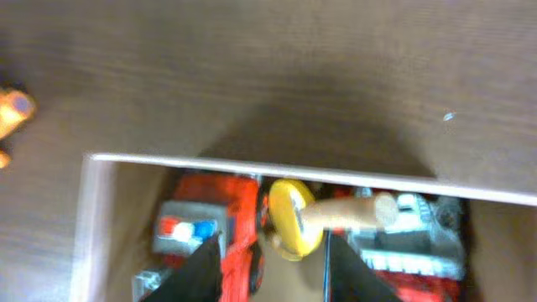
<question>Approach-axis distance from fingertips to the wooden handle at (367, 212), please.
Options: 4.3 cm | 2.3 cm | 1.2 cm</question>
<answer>2.3 cm</answer>
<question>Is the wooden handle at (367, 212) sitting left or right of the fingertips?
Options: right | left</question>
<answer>right</answer>
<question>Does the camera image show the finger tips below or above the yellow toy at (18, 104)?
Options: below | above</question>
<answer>below</answer>
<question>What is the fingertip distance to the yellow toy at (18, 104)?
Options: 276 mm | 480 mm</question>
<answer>276 mm</answer>
